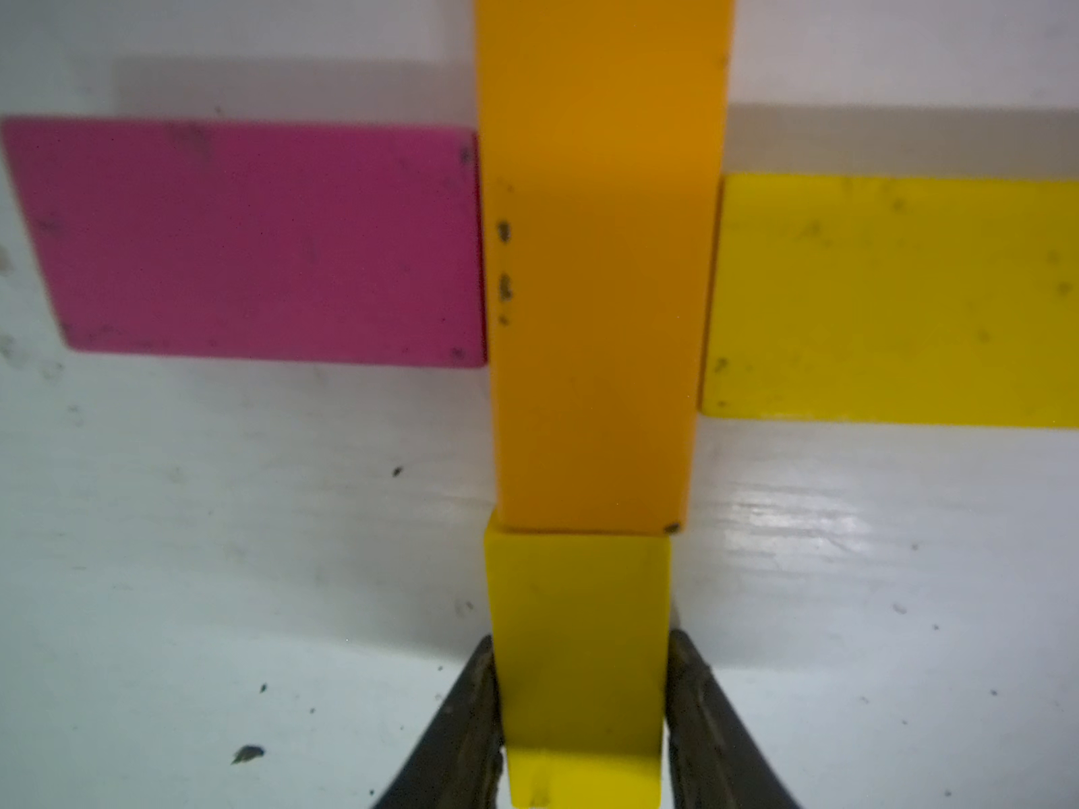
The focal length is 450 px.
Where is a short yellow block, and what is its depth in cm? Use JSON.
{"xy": [581, 632], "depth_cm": 7.7}
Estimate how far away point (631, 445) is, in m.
0.07
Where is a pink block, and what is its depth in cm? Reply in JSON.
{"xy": [253, 242], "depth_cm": 5.9}
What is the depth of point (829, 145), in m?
0.07
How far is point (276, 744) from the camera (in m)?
0.11
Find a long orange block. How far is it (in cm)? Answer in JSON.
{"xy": [599, 280], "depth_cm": 5.9}
